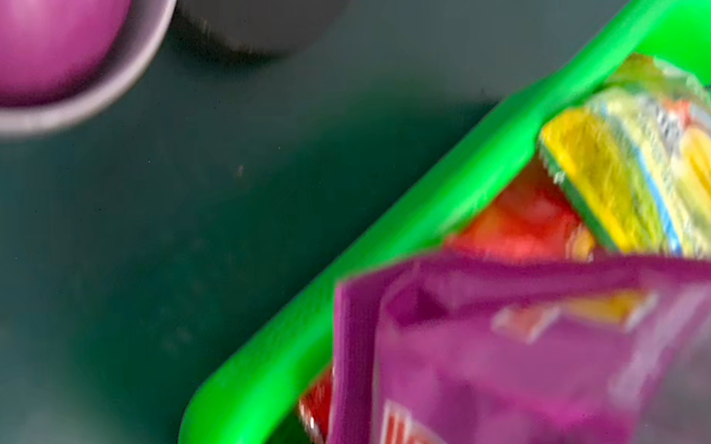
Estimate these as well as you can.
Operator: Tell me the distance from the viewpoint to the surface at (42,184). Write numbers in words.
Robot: Nineteen centimetres.
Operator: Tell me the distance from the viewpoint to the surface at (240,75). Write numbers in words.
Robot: Twenty-five centimetres.
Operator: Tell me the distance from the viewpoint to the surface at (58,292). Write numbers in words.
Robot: Nineteen centimetres.
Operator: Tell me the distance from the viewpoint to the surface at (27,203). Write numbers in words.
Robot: Eighteen centimetres.
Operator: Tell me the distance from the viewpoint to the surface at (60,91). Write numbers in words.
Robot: Fifteen centimetres.
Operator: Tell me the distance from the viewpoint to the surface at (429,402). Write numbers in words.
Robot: Thirteen centimetres.
